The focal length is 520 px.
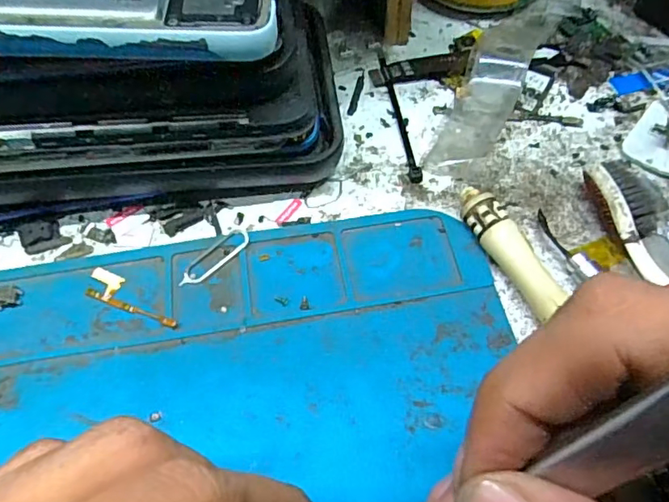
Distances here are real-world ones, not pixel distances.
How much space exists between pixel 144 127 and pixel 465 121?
0.121 meters

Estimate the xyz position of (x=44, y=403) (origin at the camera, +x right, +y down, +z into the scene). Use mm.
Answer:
(-80, 42, 151)

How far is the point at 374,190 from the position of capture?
0.622ft

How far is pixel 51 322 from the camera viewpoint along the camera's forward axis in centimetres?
16.3

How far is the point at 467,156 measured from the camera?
0.197 m

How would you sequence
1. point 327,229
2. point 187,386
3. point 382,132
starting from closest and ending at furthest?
1. point 187,386
2. point 327,229
3. point 382,132

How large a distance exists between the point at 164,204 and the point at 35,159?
1.70 inches

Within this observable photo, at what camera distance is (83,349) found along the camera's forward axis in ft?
0.519

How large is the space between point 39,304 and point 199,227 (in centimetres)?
5.3

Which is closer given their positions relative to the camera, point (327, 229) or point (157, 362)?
point (157, 362)

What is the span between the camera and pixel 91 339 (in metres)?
0.160

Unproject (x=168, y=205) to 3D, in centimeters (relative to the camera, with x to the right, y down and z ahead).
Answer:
(-5.8, -1.6, 18.6)

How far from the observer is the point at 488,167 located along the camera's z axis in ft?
0.637

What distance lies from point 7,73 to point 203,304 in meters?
0.079

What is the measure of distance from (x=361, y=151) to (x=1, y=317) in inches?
5.11

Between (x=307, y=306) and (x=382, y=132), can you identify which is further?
(x=382, y=132)

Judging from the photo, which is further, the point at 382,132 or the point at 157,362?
the point at 382,132

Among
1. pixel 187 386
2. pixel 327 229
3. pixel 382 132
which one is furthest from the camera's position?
pixel 382 132

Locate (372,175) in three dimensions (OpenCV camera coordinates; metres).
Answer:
(0.014, -0.028, 0.193)

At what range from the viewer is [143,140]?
15.3cm

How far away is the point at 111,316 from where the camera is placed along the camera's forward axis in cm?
16.4

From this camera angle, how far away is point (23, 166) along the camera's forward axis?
0.157m

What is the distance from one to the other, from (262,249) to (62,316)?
0.207 ft
